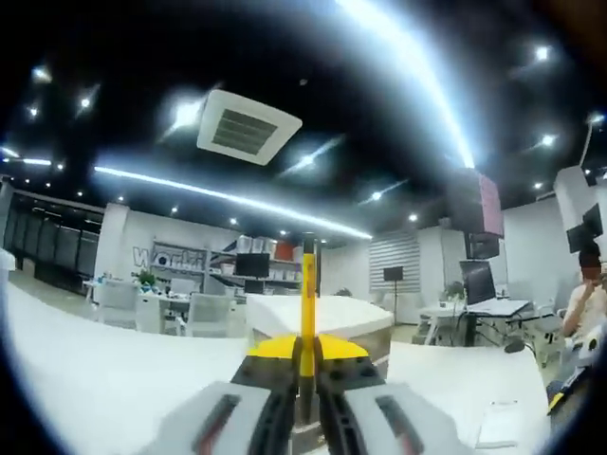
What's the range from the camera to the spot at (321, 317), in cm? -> About 28.5 cm
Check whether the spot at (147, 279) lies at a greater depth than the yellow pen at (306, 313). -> Yes
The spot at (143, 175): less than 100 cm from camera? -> No
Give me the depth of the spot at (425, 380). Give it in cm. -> About 38.3 cm
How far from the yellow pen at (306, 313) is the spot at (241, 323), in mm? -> About 2587 mm
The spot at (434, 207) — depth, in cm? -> About 378.4 cm
